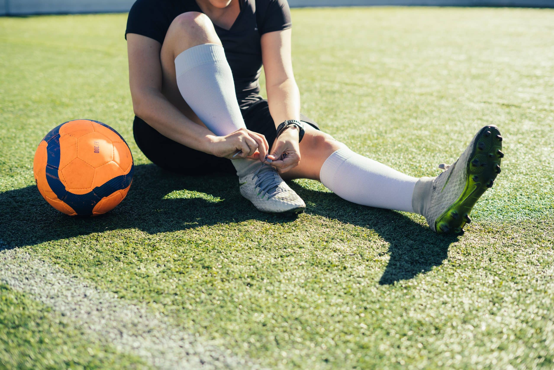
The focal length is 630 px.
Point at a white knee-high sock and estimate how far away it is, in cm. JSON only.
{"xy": [211, 94], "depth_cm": 146.9}
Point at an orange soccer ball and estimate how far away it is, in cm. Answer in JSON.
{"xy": [83, 168], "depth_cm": 139.7}
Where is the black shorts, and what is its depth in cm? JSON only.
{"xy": [196, 158], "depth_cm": 166.1}
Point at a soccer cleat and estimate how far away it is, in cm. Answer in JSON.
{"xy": [460, 183], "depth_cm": 129.3}
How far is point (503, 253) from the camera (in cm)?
132.5
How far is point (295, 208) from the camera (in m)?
1.453
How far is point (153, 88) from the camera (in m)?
1.509
